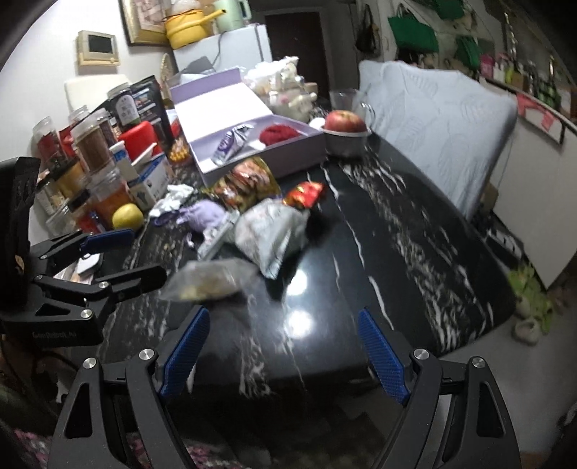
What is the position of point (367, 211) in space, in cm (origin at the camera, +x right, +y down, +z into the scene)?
(10.9, -4.6, 27.6)

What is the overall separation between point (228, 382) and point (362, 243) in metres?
0.198

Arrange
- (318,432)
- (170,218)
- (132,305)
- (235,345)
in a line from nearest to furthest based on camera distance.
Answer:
1. (318,432)
2. (235,345)
3. (132,305)
4. (170,218)

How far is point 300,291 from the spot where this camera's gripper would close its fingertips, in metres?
0.085

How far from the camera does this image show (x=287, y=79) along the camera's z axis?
0.438 meters

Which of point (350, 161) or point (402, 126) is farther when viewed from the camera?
point (402, 126)

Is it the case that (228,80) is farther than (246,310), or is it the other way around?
(228,80)

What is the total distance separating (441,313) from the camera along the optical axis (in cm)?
16.6

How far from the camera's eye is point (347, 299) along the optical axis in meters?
0.199

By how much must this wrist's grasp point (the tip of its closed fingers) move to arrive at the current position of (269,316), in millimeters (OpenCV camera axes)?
(-15, 29, 70)

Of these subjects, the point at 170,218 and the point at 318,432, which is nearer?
the point at 318,432

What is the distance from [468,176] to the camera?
33.8cm

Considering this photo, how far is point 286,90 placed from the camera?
17.95 inches

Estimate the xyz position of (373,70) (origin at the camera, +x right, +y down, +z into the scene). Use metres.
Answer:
(0.425, -0.835, 0.743)

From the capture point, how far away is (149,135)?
15.47 inches

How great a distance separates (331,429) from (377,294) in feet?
0.427

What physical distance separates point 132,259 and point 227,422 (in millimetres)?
272

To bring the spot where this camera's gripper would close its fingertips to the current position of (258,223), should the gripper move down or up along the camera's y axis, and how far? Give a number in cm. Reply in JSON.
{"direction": "up", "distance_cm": 6.0}

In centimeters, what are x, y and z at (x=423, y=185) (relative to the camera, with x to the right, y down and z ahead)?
(22.8, -9.8, 30.1)

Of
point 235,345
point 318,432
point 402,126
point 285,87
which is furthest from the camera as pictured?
point 402,126

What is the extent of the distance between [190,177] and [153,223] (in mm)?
150

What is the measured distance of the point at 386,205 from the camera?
28.1 cm

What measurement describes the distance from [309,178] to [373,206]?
0.118m

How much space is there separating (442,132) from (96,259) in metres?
0.769

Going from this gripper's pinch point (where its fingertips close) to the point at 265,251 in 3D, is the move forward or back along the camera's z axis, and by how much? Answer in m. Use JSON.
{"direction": "forward", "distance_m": 0.077}

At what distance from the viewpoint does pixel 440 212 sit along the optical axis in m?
0.255

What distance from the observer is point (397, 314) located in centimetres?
17.8
